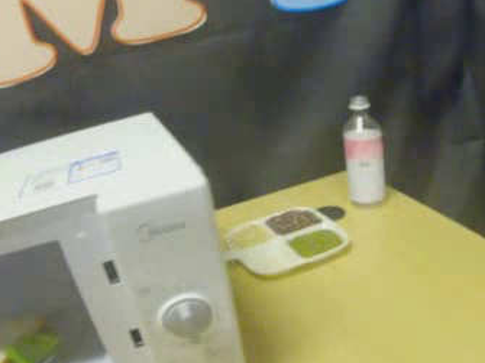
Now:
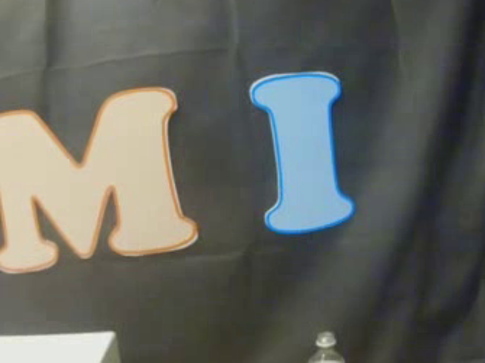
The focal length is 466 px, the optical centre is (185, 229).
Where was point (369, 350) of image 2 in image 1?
[385, 124]
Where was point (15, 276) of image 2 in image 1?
[5, 92]
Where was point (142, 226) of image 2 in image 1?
[147, 12]
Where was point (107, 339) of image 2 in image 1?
[151, 119]
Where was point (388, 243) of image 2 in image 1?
[386, 22]
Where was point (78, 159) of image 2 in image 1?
out of view
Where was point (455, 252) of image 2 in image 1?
[441, 41]
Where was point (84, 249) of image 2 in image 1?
[86, 44]
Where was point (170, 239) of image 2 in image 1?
[178, 22]
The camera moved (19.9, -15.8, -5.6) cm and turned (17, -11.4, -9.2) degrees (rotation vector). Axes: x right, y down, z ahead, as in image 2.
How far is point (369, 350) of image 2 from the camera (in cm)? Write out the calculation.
Same point in image 1: (385, 124)
Lens distortion: too large to triangulate
Estimated depth ~ 82.6 cm
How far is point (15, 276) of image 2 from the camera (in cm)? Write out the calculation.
Same point in image 1: (5, 92)
Lens distortion: too large to triangulate
Estimated depth ~ 81.2 cm
